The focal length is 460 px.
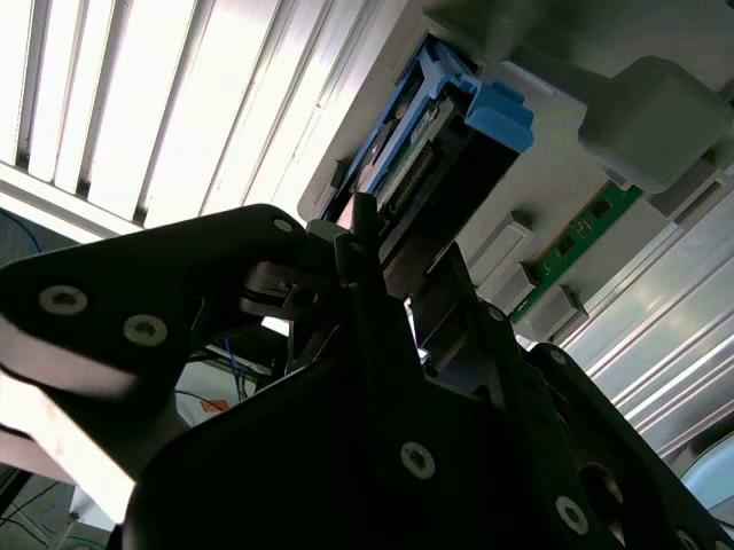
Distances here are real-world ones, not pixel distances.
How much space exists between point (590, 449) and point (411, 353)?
0.051 meters

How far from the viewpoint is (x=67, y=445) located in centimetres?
6.7

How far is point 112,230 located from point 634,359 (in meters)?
0.401

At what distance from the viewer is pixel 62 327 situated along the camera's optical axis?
0.213 feet

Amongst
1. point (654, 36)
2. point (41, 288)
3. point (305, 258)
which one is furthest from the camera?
point (654, 36)

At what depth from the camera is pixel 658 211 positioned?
0.279 metres

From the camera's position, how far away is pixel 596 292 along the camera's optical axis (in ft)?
1.025

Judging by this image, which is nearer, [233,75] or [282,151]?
[233,75]

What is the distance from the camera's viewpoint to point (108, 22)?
0.815 ft

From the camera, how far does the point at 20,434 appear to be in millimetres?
75

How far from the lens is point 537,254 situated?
0.298 m

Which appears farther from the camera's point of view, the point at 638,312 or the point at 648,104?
the point at 638,312

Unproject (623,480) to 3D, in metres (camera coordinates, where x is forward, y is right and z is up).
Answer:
(0.095, 0.055, -0.044)

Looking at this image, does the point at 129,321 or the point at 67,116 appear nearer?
the point at 129,321

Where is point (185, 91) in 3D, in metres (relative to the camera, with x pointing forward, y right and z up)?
(0.266, -0.107, 0.107)

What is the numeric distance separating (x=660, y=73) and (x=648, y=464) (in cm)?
9.6

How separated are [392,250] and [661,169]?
0.260 feet

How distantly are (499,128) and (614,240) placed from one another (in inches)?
8.81

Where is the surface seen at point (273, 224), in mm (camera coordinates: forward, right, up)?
(110, -22, 12)

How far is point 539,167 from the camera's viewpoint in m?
0.268

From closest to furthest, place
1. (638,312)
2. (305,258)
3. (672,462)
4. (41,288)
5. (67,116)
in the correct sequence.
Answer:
1. (41,288)
2. (305,258)
3. (67,116)
4. (638,312)
5. (672,462)

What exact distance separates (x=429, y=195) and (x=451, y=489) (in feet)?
0.257

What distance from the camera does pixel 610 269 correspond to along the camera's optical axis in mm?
302
